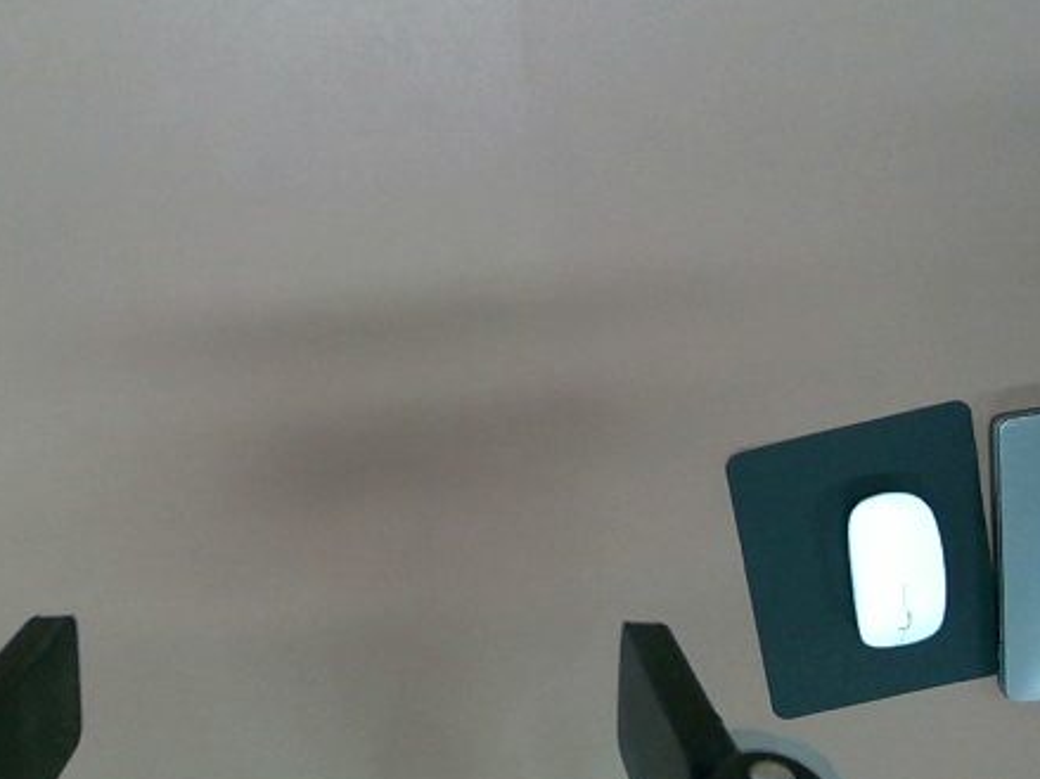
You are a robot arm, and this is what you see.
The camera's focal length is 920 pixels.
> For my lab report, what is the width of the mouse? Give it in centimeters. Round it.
The estimated width of the mouse is 6 cm.
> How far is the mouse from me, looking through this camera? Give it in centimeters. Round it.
The camera is separated from the mouse by 60 cm.
